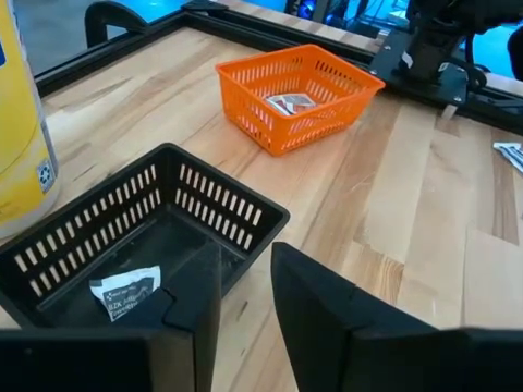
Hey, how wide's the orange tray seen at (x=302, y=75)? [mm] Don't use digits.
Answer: One hundred seventy-five millimetres
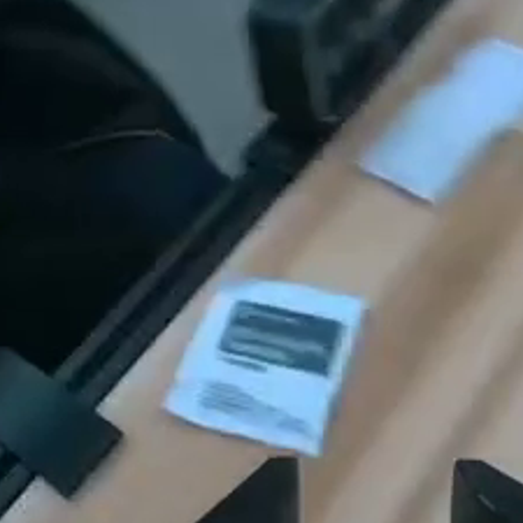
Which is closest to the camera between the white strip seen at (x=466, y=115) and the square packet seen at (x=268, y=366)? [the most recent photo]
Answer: The square packet
